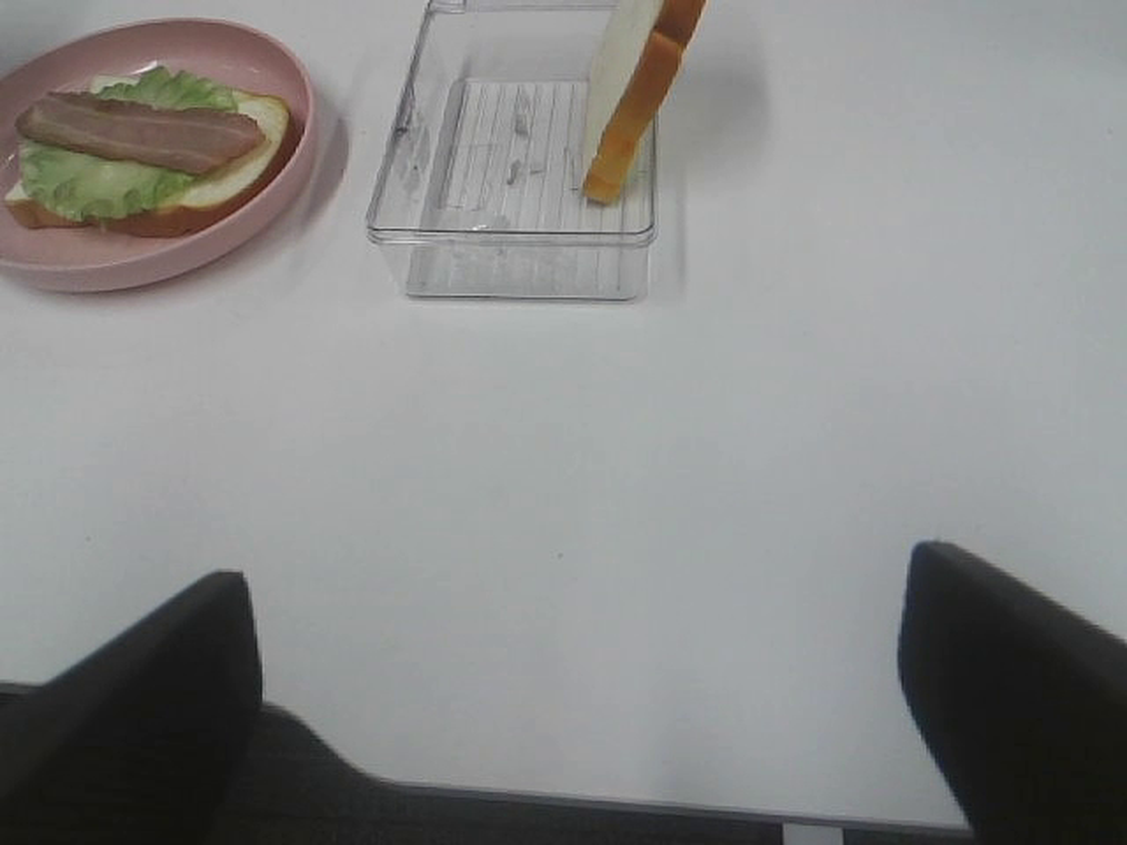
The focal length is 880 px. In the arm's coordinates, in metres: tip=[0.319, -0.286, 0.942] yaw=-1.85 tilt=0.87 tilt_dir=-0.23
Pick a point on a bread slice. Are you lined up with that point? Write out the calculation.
Bread slice: at (636, 66)
Where the gripper would land if lowered straight down: (584, 775)
Error right in the image ~ 0.028 m
Error up in the image ~ 0.283 m
Image right, in the arm's axes = (cos(yaw), sin(yaw)) = (cos(-1.85), sin(-1.85)) = (-0.276, -0.961)
Image up, in the arm's axes = (-sin(yaw), cos(yaw)) = (0.961, -0.276)
Move = error right * image right + error up * image up = 0.028 * (-0.276, -0.961) + 0.283 * (0.961, -0.276) = (0.264, -0.105) m
Target = tip + move = (0.319, -0.286) + (0.264, -0.105) = (0.583, -0.391) m
Distance to move = sqrt(0.264**2 + (-0.105)**2) = 0.284 m
Lined up (within 0.02 m)? 0.284 >= 0.02, so no
